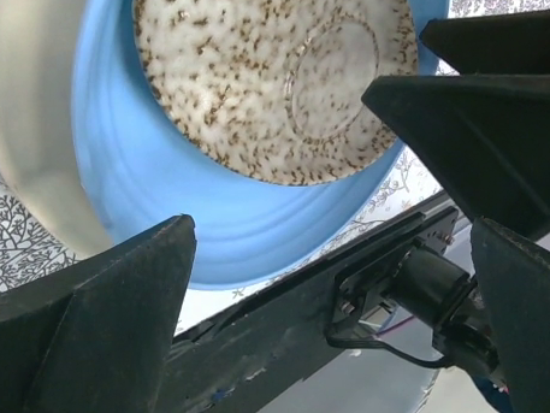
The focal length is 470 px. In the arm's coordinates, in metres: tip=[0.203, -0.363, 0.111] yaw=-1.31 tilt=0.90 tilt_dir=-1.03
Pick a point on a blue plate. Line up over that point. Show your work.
Blue plate: pixel (143, 173)
Going straight down, the gripper lands at: (201, 150)
Gap right in the picture ≈ -0.021 m
Gap up in the picture ≈ -0.003 m
Picture right, in the arm's axes = (cos(yaw), sin(yaw)) = (cos(-1.31), sin(-1.31)) = (0.258, -0.966)
Picture up, in the arm's axes = (-sin(yaw), cos(yaw)) = (0.966, 0.258)
Move = gap right × picture right + gap up × picture up = -0.021 × (0.258, -0.966) + (-0.003) × (0.966, 0.258) = (-0.008, 0.020) m
Target = tip + move = (0.203, -0.363) + (-0.008, 0.020) = (0.195, -0.343) m
Distance to move = √((-0.008)² + 0.020²) = 0.022 m
Lined up before the move (within 0.02 m)? 0.022 ≥ 0.02, so no
